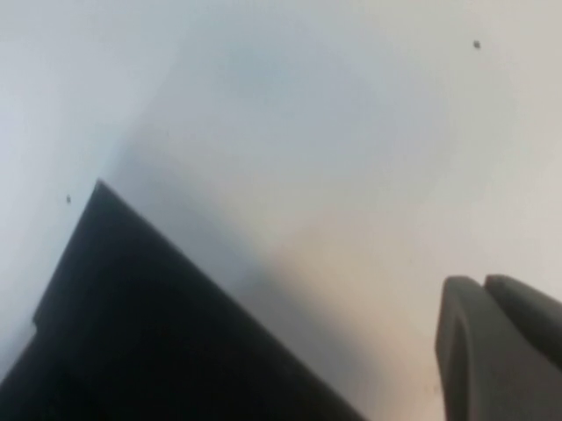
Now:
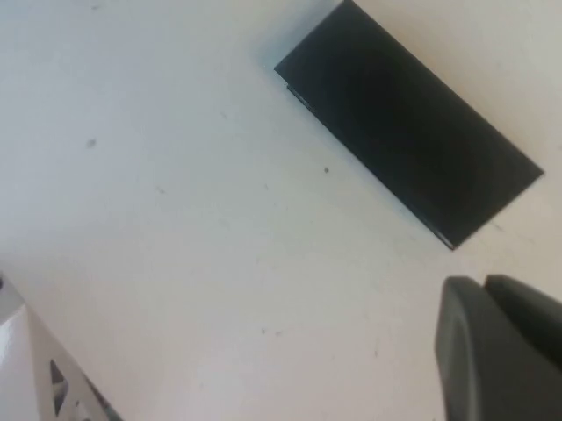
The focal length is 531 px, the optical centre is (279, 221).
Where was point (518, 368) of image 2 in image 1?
on the gripper
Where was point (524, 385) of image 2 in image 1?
on the gripper
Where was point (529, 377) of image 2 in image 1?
on the gripper
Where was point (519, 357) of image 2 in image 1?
on the gripper
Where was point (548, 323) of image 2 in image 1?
on the gripper
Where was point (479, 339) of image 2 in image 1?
on the gripper
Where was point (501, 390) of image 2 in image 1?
on the gripper
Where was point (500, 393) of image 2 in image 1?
on the gripper
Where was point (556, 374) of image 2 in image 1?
on the gripper
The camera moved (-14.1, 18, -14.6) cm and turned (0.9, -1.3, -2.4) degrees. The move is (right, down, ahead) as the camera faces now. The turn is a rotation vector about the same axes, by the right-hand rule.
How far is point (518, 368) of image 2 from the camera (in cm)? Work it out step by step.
In image 1: it moves with the camera, so can't triangulate
Estimated depth ≈ 7.3 cm
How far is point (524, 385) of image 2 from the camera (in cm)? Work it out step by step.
In image 1: it moves with the camera, so can't triangulate
Estimated depth ≈ 6.7 cm
